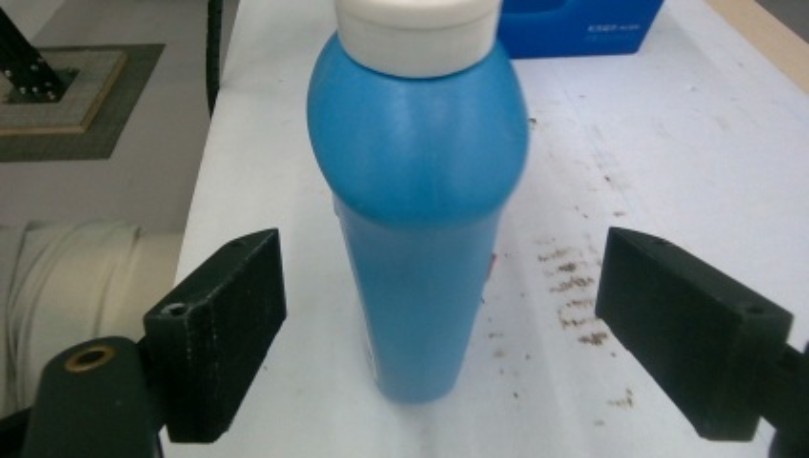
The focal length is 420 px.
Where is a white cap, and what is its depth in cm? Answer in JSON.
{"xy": [414, 39], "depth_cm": 7.2}
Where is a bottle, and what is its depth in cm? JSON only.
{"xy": [416, 119], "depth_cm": 7.9}
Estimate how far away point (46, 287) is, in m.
0.368
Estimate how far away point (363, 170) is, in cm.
8.4
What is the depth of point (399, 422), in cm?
20.0
